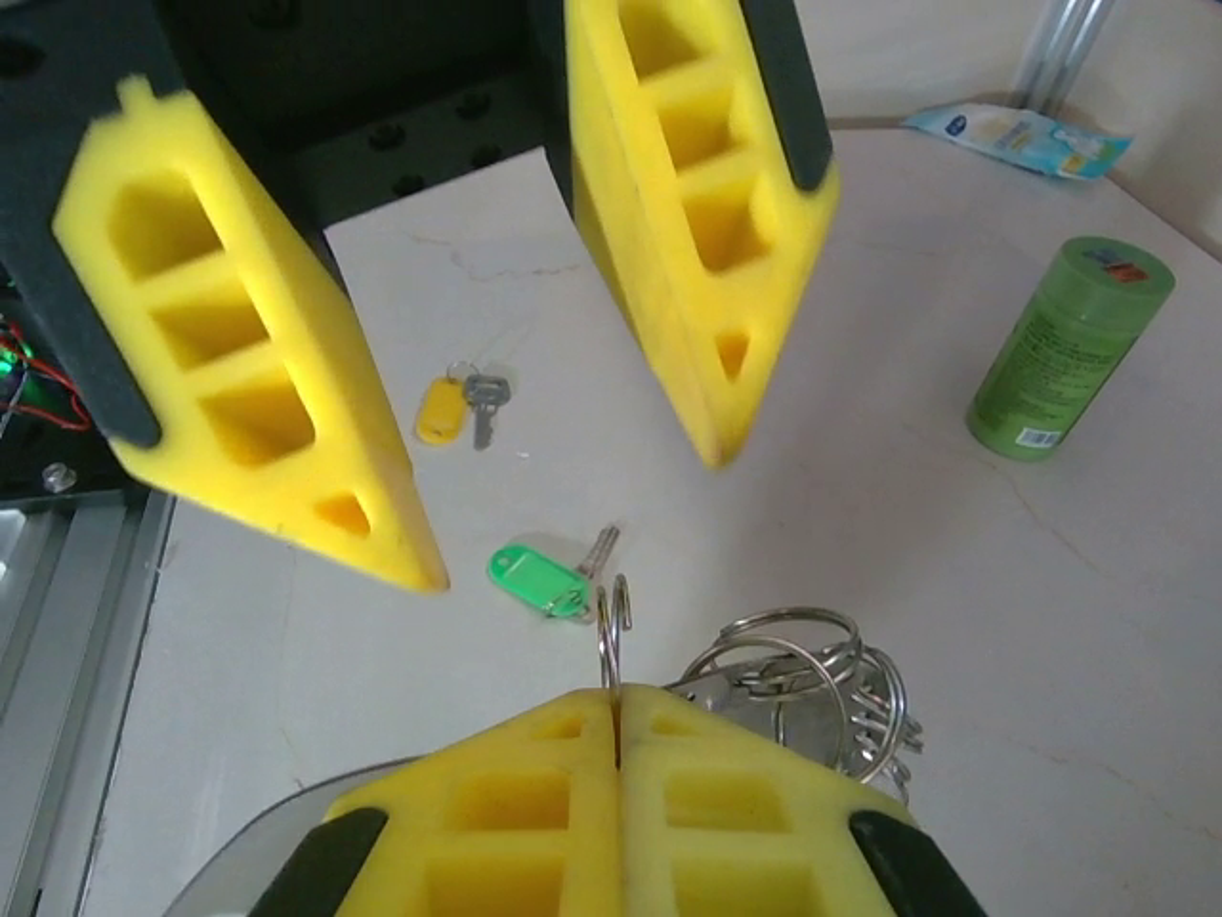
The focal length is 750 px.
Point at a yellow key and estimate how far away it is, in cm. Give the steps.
Position in the image: (443, 409)
Endpoints: (420, 404), (464, 419)
Size in the image = sqrt((464 - 420)**2 + (419 - 404)**2) = 46 px
Physical size ~ 2.5 cm
Depth = focal length * physical size / size in the image = 750 * 2.5 / 46 = 40.8 cm
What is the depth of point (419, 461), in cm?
37.2
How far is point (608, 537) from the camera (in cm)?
34.7
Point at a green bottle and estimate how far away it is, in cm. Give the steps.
Position in the image: (1104, 287)
Endpoints: (987, 446), (1133, 246)
Size in the image = sqrt((1133 - 987)**2 + (446 - 246)**2) = 248 px
Physical size ~ 11.4 cm
Depth = focal length * physical size / size in the image = 750 * 11.4 / 248 = 34.5 cm
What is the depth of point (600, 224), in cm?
12.0
